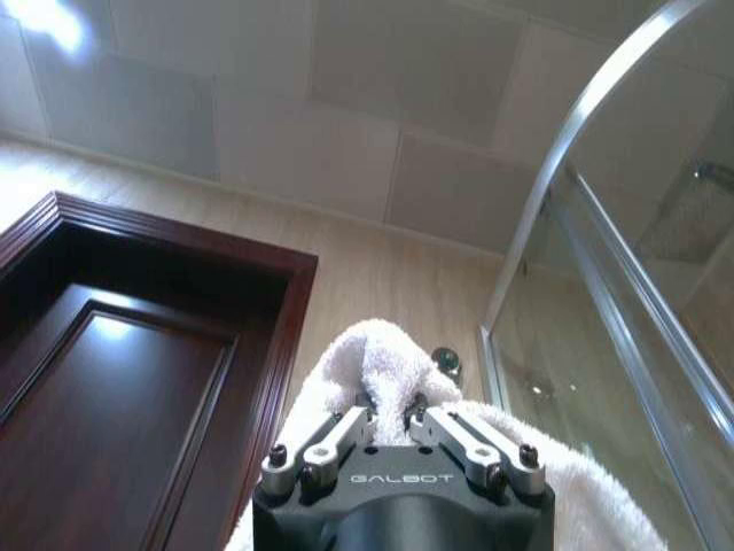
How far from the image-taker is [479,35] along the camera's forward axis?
43.22 inches

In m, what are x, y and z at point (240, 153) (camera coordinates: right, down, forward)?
(-0.462, -0.335, 1.313)

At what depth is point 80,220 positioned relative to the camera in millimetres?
1107

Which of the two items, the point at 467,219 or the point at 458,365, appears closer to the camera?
the point at 458,365

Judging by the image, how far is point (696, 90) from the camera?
1.09m

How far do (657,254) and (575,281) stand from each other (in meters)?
0.43

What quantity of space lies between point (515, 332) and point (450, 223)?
1.460 feet

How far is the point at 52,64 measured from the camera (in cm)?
123.3

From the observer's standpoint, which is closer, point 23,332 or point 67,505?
point 67,505

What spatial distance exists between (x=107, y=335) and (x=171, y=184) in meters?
0.48

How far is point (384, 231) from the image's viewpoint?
1.39 meters

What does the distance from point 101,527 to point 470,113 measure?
1245 millimetres

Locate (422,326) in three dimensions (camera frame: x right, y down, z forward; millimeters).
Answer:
(155, 105, 1135)

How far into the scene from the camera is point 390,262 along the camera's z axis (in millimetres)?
1296

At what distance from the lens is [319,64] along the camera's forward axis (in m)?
1.17

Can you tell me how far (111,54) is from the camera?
1.20m

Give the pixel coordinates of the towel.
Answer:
[379, 363]

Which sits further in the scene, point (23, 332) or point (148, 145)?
point (148, 145)
